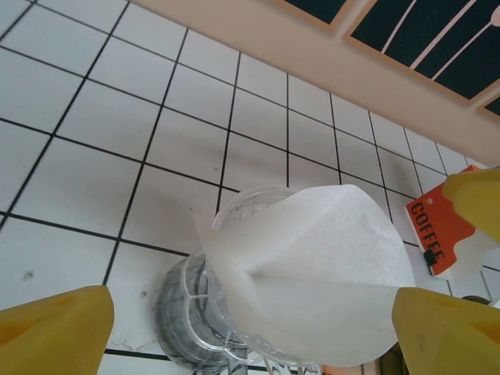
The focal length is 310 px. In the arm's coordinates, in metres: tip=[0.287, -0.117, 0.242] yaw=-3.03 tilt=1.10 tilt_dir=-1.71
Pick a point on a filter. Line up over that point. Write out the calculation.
Filter: at (328, 273)
Going straight down, the gripper lands at: (131, 358)
Offset right in the image ≈ 0.060 m
Offset up in the image ≈ 0.027 m
Image right, in the arm's axes = (cos(yaw), sin(yaw)) = (cos(-3.03), sin(-3.03)) = (-0.994, -0.111)
Image up, in the arm's axes = (-sin(yaw), cos(yaw)) = (0.111, -0.994)
Move = offset right × image right + offset up × image up = 0.060 × (-0.994, -0.111) + 0.027 × (0.111, -0.994) = (-0.057, -0.033) m
Target = tip + move = (0.287, -0.117) + (-0.057, -0.033) = (0.230, -0.150) m
Distance to move = √((-0.057)² + (-0.033)²) = 0.066 m
Lined up to begin with (within 0.02 m)? 0.066 ≥ 0.02, so no
